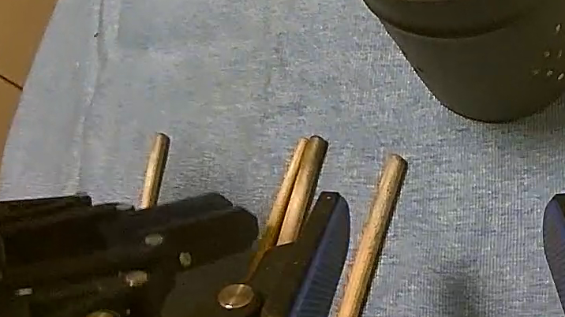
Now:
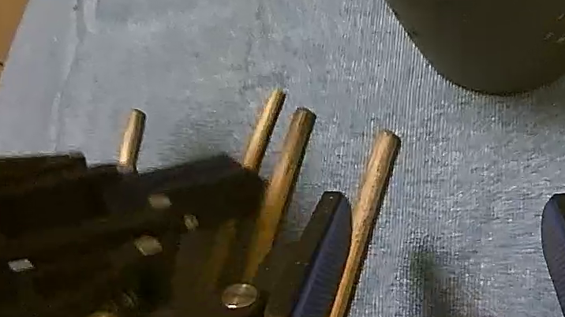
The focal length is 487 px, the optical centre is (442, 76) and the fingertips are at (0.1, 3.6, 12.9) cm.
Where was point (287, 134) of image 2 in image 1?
[302, 159]
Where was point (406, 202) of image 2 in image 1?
[413, 217]
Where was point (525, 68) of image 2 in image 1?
[517, 98]
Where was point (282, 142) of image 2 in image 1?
[297, 166]
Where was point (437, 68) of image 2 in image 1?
[440, 100]
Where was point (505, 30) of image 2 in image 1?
[498, 67]
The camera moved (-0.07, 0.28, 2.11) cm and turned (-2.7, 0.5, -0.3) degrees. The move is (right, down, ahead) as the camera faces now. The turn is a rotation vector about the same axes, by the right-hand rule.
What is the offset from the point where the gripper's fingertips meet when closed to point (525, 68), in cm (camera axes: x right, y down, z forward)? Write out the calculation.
Match in image 1: (517, 98)
Lens distortion: small
Without the rotation = (517, 98) rotated by (2.7, -0.5, 0.3) degrees = (513, 75)
Disparity in x = 513 − 525 = -12 px
Pixels from centre = 513 − 442 = 71 px
Depth = (focal length × move right − pixels from centre × move ahead) / disparity = (487 × (-0.07) − 71 × 2.11) / (-12) = (-34.09 − 149.81) / (-12) = -183.9 / (-12) = 15.3 cm
Right of the camera = (x − centre x) × depth / focal length = (525 − 442) × 15.3 / 487 = 2.6 cm
Down from the camera = (y − centre y) × depth / focal length = (68 − 76) × 15.3 / 487 = -0.3 cm
Offset = (right, down, depth) − fingertips = (2.6, -0.3, 15.3) − (0.1, 3.6, 12.9) = (2.5, -3.9, 2.4) cm
Between the fingers? no
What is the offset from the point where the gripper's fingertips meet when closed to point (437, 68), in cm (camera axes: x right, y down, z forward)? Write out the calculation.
Match in image 1: (440, 100)
Lens distortion: small
Without the rotation = (440, 100) rotated by (2.7, -0.5, 0.3) degrees = (436, 77)
Disparity in y = 77 − 68 = 9 px, too small to triangulate
Depth ≈ 17.3 cm
Right of the camera = (x − centre x) × depth / focal length = (437 − 442) × 17.3 / 487 = -0.2 cm
Down from the camera = (y − centre y) × depth / focal length = (68 − 76) × 17.3 / 487 = -0.3 cm
Offset = (right, down, depth) − fingertips = (-0.2, -0.3, 17.3) − (0.1, 3.6, 12.9) = (-0.3, -3.9, 4.4) cm
Between the fingers? no
